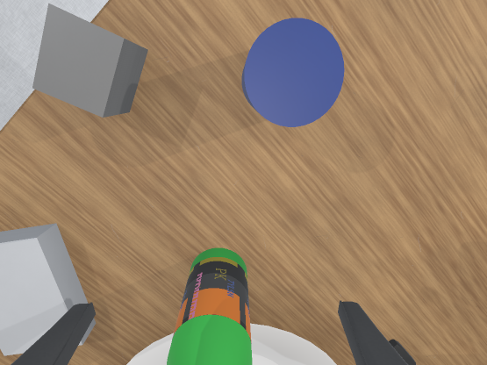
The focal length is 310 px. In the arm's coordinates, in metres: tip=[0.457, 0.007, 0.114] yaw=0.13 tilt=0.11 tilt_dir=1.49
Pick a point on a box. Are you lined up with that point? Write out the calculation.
Box: at (22, 283)
Where the gripper would land: (226, 196)
Offset right in the image ≈ -0.149 m
Offset up in the image ≈ -0.056 m
Image right, in the arm's axes = (cos(yaw), sin(yaw)) = (cos(0.13), sin(0.13)) = (0.992, 0.130)
Image up, in the arm's axes = (-sin(yaw), cos(yaw)) = (-0.130, 0.992)
Move = offset right × image right + offset up × image up = -0.149 × (0.992, 0.130) + (-0.056) × (-0.130, 0.992) = (-0.141, -0.075) m
New position = tip + move = (0.457, 0.007) + (-0.141, -0.075) = (0.316, -0.068) m
Distance to move = √((-0.141)² + (-0.075)²) = 0.160 m
Lined up (within 0.02 m)? 0.160 ≥ 0.02, so no
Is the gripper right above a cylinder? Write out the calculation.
Cylinder: at (293, 72)
Where the gripper would land: (226, 196)
Offset right in the image ≈ 0.033 m
Offset up in the image ≈ 0.082 m
Image right, in the arm's axes = (cos(yaw), sin(yaw)) = (cos(0.13), sin(0.13)) = (0.992, 0.130)
Image up, in the arm's axes = (-sin(yaw), cos(yaw)) = (-0.130, 0.992)
Move = offset right × image right + offset up × image up = 0.033 × (0.992, 0.130) + 0.082 × (-0.130, 0.992) = (0.022, 0.086) m
New position = tip + move = (0.457, 0.007) + (0.022, 0.086) = (0.479, 0.093) m
Distance to move = √(0.022² + 0.086²) = 0.089 m
Lined up (within 0.02 m)? 0.089 ≥ 0.02, so no
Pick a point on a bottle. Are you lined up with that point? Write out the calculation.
Bottle: at (211, 339)
Where the gripper would land: (226, 196)
Offset right in the image ≈ -0.006 m
Offset up in the image ≈ -0.045 m
Image right, in the arm's axes = (cos(yaw), sin(yaw)) = (cos(0.13), sin(0.13)) = (0.992, 0.130)
Image up, in the arm's axes = (-sin(yaw), cos(yaw)) = (-0.130, 0.992)
Move = offset right × image right + offset up × image up = -0.006 × (0.992, 0.130) + (-0.045) × (-0.130, 0.992) = (0.000, -0.045) m
New position = tip + move = (0.457, 0.007) + (0.000, -0.045) = (0.457, -0.038) m
Distance to move = √(0.000² + (-0.045)²) = 0.045 m
Lined up (within 0.02 m)? 0.045 ≥ 0.02, so no
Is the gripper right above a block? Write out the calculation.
Block: at (87, 65)
Where the gripper would land: (226, 196)
Offset right in the image ≈ -0.068 m
Offset up in the image ≈ 0.087 m
Image right, in the arm's axes = (cos(yaw), sin(yaw)) = (cos(0.13), sin(0.13)) = (0.992, 0.130)
Image up, in the arm's axes = (-sin(yaw), cos(yaw)) = (-0.130, 0.992)
Move = offset right × image right + offset up × image up = -0.068 × (0.992, 0.130) + 0.087 × (-0.130, 0.992) = (-0.079, 0.077) m
New position = tip + move = (0.457, 0.007) + (-0.079, 0.077) = (0.378, 0.084) m
Distance to move = √((-0.079)² + 0.077²) = 0.110 m
Lined up (within 0.02 m)? 0.110 ≥ 0.02, so no
